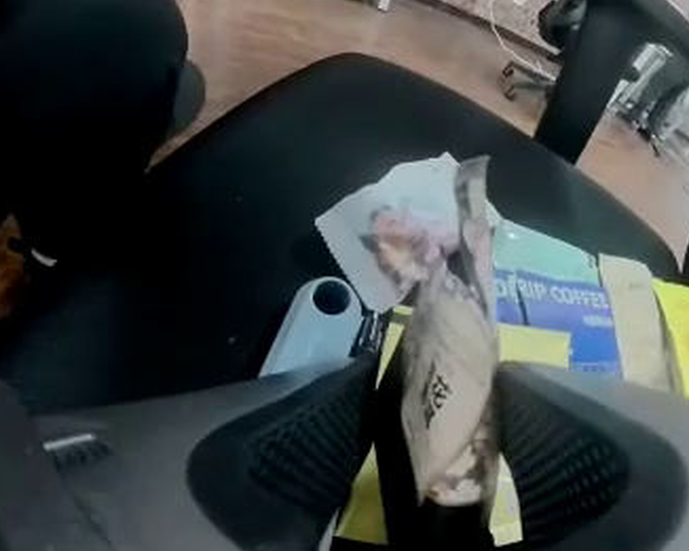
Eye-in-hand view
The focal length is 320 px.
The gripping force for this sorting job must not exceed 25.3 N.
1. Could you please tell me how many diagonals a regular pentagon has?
A regular pentagon has five diagonals.
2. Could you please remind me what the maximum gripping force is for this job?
The maximum gripping force for this job is 25.3 N.
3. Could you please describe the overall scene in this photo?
A gripper with dark, textured fingers is over a black office chair on which several colourful packets and a light blue-grey object with a round dark opening are lying. The chair stands on a wood-look floor, and part of another wheeled chair can be seen in the background.
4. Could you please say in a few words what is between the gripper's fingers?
A pale packet with dark writing
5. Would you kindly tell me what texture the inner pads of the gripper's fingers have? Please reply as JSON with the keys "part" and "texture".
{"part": "gripper finger pads", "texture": "ridged grid-like"}
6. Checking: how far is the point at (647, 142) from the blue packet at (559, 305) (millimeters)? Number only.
3078
